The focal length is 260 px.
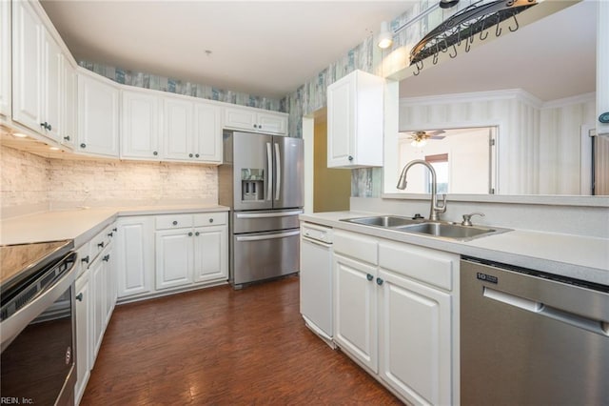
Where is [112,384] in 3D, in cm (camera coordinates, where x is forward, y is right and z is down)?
(152, -110, 104)

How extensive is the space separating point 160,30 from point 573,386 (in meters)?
3.30

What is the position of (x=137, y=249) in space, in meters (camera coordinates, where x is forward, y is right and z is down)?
(2.63, -1.66, 0.46)

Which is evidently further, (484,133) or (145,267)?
(484,133)

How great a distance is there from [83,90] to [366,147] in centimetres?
259

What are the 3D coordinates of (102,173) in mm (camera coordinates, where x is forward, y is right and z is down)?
(2947, -2250, -323)

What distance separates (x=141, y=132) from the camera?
288cm

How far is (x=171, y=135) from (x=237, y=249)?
1.51 metres

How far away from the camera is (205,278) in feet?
9.82

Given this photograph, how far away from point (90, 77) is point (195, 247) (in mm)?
1888

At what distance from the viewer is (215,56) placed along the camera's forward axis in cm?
278

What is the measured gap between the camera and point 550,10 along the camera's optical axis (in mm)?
1354

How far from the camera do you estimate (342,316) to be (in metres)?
1.75

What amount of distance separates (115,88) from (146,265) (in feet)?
6.04

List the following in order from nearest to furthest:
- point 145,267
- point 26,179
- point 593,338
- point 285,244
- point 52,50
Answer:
point 593,338
point 52,50
point 26,179
point 145,267
point 285,244

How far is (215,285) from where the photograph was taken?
311cm

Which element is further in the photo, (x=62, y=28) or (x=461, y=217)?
(x=62, y=28)

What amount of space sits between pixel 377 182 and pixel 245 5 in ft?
5.75

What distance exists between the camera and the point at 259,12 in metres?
2.10

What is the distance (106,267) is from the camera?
194 centimetres

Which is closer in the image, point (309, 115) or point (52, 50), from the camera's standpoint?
point (52, 50)

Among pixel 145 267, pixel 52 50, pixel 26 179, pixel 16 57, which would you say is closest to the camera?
pixel 16 57

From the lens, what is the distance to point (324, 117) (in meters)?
3.88
